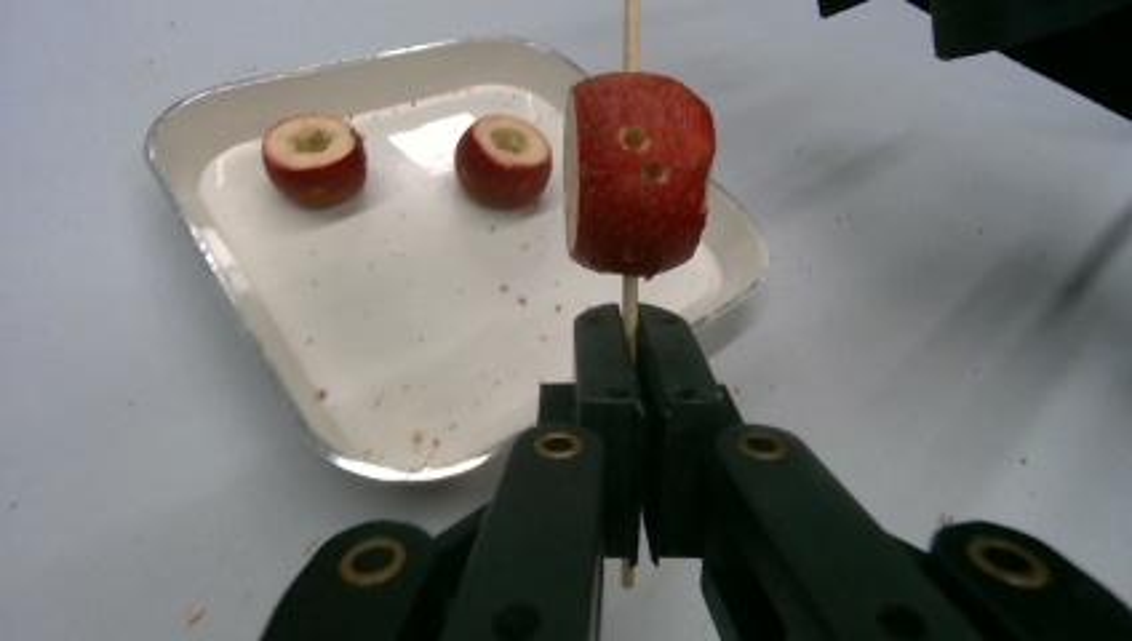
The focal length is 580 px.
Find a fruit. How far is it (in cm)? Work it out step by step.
Location: (639, 153)
Edges: (639, 73), (639, 276)
Size in pixels = 276 - 73 = 203 px
Physical size ≈ 2.7 cm
Depth = focal length * physical size / size in pixels = 580 * 2.7 / 203 = 7.7 cm
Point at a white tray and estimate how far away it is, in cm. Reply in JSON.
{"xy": [409, 295], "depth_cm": 16.7}
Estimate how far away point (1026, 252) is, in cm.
24.7
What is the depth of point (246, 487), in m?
0.13
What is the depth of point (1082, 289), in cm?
23.8
